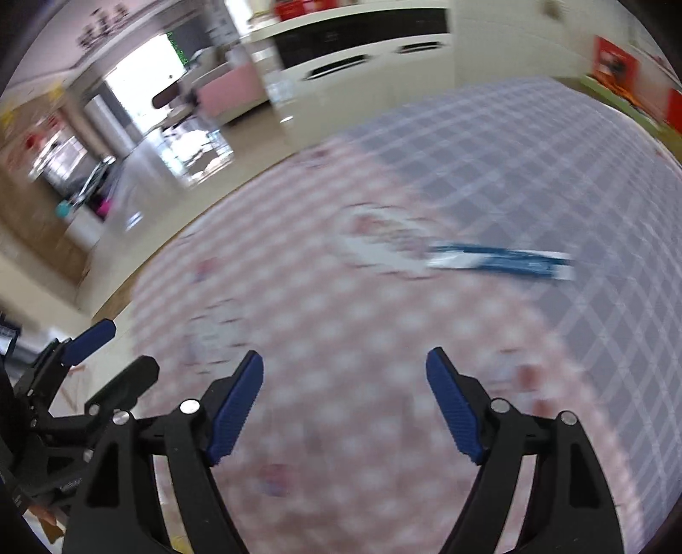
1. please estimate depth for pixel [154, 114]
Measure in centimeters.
Maybe 330.9 cm.
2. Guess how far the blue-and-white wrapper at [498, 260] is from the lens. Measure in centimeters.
It's roughly 16.4 cm from the lens.
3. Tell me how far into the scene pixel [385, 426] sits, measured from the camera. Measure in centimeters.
About 13.7 cm.
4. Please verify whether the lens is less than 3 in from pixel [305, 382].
nope
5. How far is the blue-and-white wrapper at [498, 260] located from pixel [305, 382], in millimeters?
~158 mm
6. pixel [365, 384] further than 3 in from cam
yep
